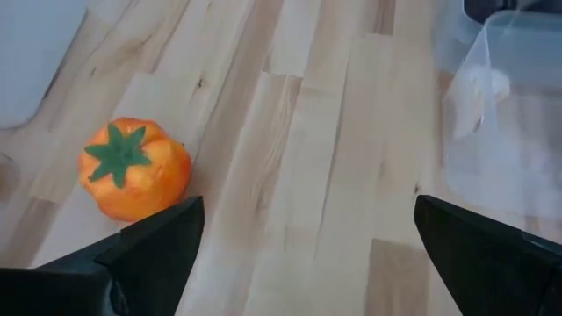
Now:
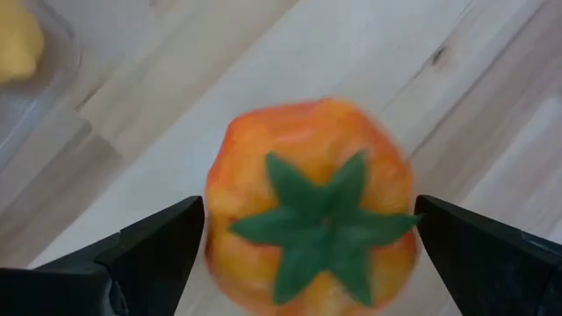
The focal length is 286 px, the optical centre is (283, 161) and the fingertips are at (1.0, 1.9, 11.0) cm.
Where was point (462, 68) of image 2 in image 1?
[214, 82]
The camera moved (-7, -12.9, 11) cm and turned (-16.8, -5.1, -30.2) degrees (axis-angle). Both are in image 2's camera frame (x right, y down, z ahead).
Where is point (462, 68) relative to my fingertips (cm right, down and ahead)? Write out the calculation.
Same point in image 1: (214, 82)
Lens distortion: small
With the camera's turn undone = (214, 82) rotated by (16.8, 5.1, 30.2) degrees = (310, -36)
Parallax in x = 310 − 462 = -152 px
Pixels from centre = 310 − 283 = 27 px
Depth = (focal length × move right − pixels from centre × move ahead) ÷ parallax = (286 × (-7) − 27 × 11) ÷ (-152) = (-2002 − 297) ÷ (-152) = -2299 ÷ (-152) = 15.1 cm
Right of the camera ≈ 9.6 cm
Down from the camera ≈ -5.0 cm
Offset = (right, down, depth) − fingertips = (9.6, -5.0, 15.1) − (1.0, 1.9, 11.0) = (8.6, -6.9, 4.1) cm
Would closing now pinch that exact spot? no
